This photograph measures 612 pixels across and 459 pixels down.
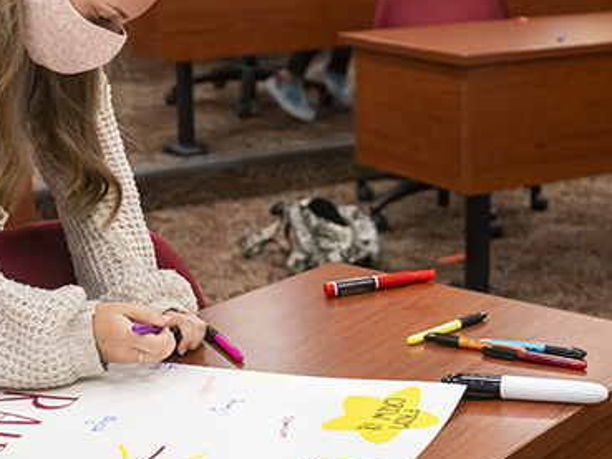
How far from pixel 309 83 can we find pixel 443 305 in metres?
4.22

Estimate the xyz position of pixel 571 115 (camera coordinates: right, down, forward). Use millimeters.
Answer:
(703, -305, 3009)

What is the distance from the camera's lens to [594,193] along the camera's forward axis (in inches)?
167

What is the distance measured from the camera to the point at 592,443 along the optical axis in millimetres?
1029

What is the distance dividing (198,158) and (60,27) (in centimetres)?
315

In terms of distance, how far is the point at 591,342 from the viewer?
3.68 feet

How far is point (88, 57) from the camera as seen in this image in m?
1.11

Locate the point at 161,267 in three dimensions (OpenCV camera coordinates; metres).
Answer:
(-0.17, 0.05, 1.30)

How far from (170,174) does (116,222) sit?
284 centimetres

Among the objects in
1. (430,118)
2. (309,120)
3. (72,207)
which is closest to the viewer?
(72,207)

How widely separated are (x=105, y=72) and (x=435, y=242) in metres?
2.51

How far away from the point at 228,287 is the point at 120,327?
7.01 ft

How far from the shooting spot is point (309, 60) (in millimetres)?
5153

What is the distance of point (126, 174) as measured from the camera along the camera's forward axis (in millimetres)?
1224

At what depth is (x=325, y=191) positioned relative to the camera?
4211 millimetres

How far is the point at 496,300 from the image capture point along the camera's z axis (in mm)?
1246

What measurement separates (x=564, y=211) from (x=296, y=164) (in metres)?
1.00

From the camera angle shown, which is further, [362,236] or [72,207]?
[362,236]

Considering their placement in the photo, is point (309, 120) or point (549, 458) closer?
point (549, 458)

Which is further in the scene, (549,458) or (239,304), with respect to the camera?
(239,304)

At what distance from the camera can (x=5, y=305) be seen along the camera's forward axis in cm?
102

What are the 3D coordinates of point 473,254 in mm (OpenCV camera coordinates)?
(453, 67, 3058)

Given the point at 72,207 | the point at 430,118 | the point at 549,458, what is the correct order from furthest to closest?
1. the point at 430,118
2. the point at 72,207
3. the point at 549,458
